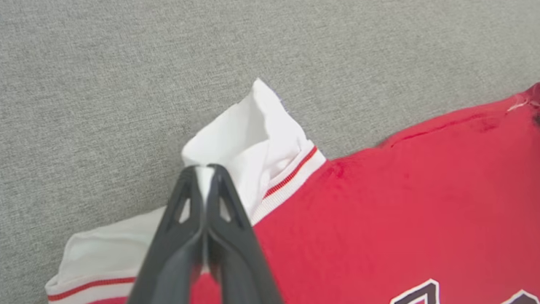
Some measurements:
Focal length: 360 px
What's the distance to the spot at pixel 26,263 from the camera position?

14.7 cm

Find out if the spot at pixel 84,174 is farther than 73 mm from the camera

Yep

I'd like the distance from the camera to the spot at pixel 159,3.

23.9 cm

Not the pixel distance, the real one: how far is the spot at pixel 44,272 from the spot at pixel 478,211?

28.2 cm

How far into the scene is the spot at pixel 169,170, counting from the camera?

19.3 cm

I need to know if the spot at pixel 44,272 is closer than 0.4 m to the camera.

Yep

